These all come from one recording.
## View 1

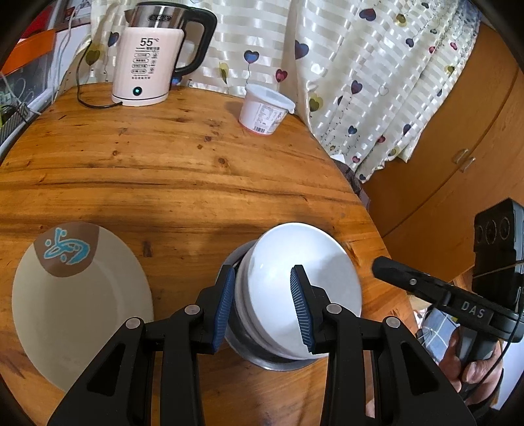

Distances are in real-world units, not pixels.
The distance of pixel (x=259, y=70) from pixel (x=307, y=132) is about 26 centimeters.
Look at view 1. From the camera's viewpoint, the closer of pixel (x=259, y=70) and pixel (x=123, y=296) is pixel (x=123, y=296).
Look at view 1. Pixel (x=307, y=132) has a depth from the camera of 57 centimeters.
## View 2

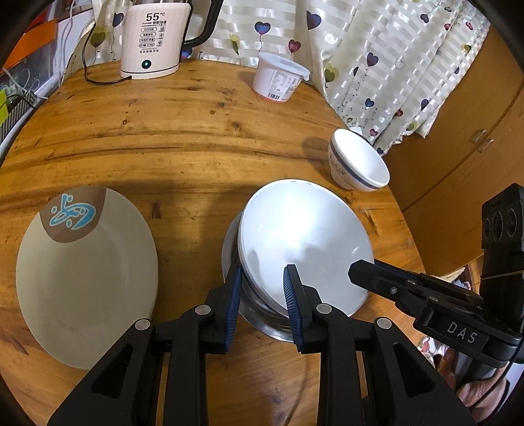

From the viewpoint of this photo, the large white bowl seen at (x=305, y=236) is 17 centimeters away.
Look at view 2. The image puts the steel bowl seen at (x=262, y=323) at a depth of 12 centimeters.
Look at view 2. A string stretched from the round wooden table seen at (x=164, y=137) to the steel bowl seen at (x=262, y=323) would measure 24 centimeters.
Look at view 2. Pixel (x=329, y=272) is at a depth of 16 centimeters.
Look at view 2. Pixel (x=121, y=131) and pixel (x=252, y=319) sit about 28 centimeters from each other.
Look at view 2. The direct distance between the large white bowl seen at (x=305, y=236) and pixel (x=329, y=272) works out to 4 centimeters.
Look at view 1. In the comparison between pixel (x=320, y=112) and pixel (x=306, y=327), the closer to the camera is pixel (x=306, y=327).
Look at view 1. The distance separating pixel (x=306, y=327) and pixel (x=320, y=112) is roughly 76 centimeters.
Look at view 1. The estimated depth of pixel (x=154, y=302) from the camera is 16 centimeters.
